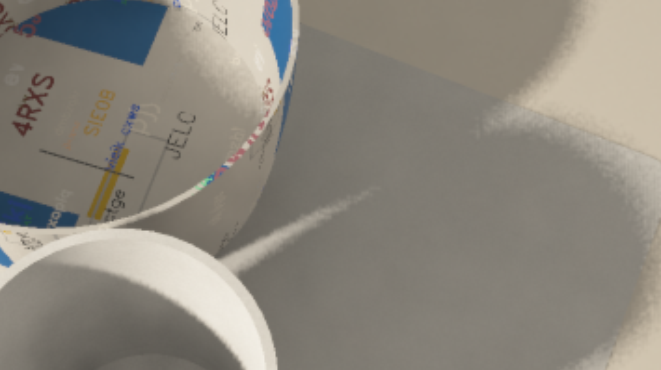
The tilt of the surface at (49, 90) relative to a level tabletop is 0°.
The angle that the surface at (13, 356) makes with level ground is 86°.
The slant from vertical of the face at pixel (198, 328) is 5°.
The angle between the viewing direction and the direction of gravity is 25°.
